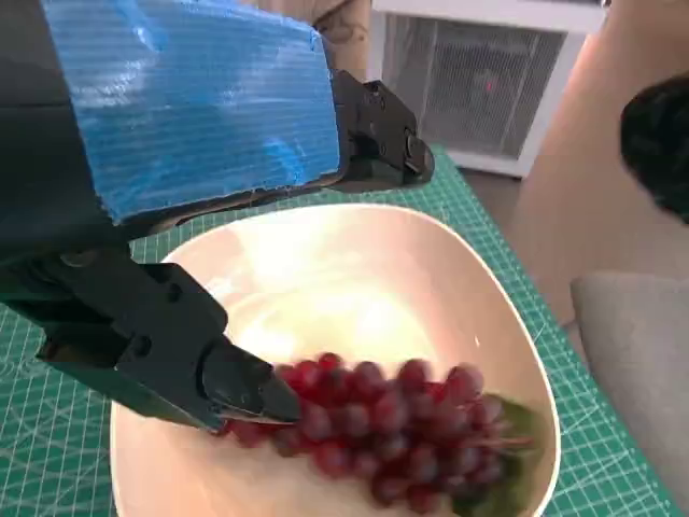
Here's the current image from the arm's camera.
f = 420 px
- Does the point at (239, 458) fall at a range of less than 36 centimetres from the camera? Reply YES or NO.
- YES
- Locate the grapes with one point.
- (389, 432)
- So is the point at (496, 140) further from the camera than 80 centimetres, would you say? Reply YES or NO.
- YES
